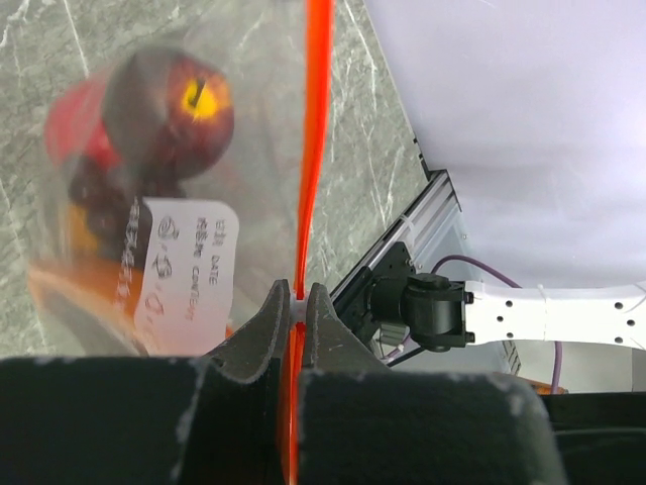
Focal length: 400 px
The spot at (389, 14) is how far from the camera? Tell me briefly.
Looks like 0.594 metres.
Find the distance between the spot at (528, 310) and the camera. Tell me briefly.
Its depth is about 0.424 metres.
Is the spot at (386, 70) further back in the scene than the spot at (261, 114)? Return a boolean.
true
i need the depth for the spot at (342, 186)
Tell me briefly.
That's 0.536 metres.
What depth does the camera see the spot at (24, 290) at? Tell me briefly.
Approximately 0.296 metres.
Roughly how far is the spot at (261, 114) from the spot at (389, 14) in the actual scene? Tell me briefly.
Around 0.304 metres.
